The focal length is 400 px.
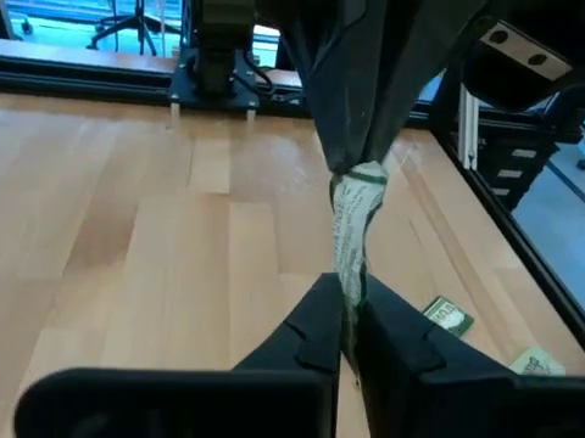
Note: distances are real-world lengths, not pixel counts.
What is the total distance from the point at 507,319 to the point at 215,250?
0.291m

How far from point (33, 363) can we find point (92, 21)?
3226 mm

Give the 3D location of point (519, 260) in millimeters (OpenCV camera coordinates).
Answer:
(260, 48, 446)

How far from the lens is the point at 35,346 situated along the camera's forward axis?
0.934 ft

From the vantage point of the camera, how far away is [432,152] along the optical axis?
0.607 metres

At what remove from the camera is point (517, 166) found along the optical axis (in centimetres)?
70.9

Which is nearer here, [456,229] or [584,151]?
[456,229]

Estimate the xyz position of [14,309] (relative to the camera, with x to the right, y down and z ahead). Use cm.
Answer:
(-21.5, 7.0, 30.3)

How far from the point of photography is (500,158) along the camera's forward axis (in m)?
0.692

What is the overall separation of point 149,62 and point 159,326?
48.0cm

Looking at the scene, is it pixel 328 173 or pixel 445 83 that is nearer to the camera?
pixel 328 173

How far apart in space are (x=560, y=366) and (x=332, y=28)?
0.371 metres

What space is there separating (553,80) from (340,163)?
0.410 feet

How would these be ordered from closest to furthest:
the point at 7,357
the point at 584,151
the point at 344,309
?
the point at 344,309
the point at 7,357
the point at 584,151

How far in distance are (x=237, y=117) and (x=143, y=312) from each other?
1.145 feet

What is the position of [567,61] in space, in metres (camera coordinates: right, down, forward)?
(0.110, -0.063, 0.156)

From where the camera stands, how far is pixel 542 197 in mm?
2230

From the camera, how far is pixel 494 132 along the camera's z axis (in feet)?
2.152

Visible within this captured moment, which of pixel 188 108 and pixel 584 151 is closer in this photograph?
pixel 188 108

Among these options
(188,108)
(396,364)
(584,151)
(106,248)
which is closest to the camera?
(396,364)

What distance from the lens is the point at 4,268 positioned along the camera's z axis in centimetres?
32.9

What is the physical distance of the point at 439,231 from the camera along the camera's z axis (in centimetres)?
46.2

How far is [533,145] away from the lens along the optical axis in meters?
0.684
